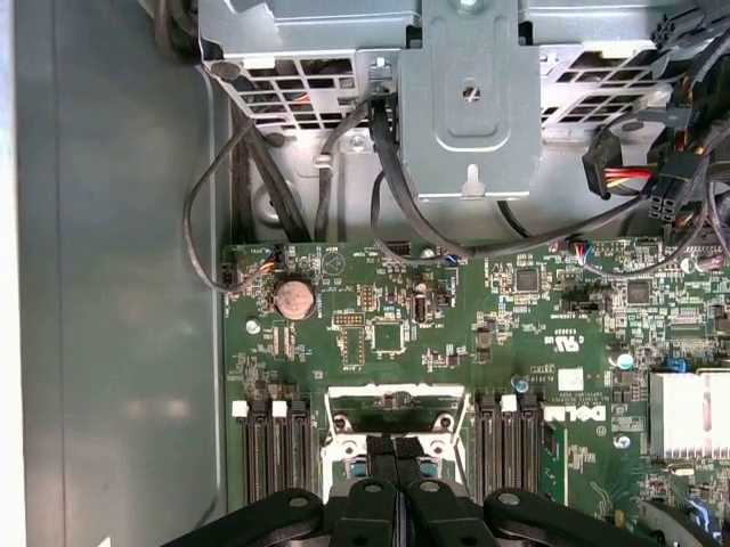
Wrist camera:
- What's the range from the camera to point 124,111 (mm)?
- 158 mm
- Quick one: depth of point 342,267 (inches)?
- 9.5 in
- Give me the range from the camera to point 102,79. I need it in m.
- 0.145 m
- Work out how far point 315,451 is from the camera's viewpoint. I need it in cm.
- 24.1 cm
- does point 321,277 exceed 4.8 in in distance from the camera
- yes
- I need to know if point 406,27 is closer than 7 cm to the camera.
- no
